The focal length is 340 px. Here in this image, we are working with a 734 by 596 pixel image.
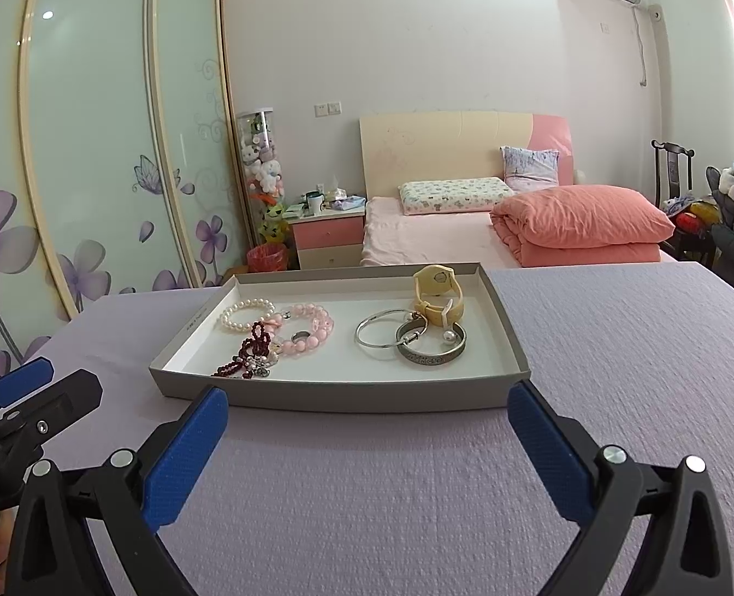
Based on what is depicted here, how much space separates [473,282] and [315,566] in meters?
0.342

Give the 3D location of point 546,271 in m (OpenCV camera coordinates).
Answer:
(0.255, -0.036, 0.430)

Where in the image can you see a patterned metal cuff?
(432, 358)

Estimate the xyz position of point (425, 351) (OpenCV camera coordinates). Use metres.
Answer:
(0.054, 0.050, 0.306)

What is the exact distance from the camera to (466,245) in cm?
135.3

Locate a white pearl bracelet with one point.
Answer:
(244, 314)

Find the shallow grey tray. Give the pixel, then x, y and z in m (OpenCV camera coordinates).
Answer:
(342, 398), at (-0.018, 0.074, 0.238)

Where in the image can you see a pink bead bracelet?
[315, 330]

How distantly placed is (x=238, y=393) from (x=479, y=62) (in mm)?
2376

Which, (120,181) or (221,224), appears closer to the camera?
(120,181)

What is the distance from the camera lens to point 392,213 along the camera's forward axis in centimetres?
183.0

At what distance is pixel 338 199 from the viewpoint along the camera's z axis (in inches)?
80.50

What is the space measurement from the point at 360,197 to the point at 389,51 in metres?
1.028

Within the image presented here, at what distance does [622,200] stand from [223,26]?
261.9 centimetres

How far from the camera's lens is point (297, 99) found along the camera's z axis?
1.928m

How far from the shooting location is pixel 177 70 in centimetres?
129.4

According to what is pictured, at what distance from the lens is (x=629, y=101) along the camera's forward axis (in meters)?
1.700

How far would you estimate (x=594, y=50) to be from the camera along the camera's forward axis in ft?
5.114

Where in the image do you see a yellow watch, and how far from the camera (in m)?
(438, 289), 0.387 m

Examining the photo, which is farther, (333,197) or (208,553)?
(333,197)

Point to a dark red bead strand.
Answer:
[239, 361]

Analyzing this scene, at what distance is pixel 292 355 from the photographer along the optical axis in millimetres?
320

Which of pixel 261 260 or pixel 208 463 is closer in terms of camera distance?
pixel 208 463
